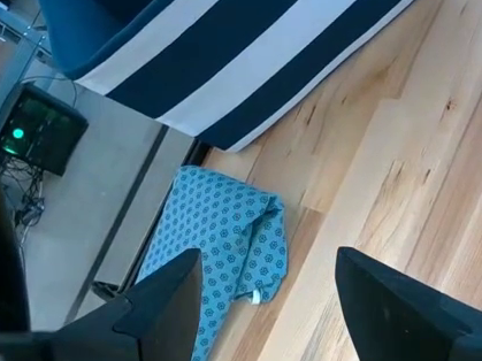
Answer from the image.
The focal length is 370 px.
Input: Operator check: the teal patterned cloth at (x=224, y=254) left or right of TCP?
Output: Going by the photo, left.
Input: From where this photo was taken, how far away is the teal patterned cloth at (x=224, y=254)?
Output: About 41.1 centimeters.
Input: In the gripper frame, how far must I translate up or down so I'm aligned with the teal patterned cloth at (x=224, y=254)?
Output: It's 14.1 centimeters down in the gripper's frame.
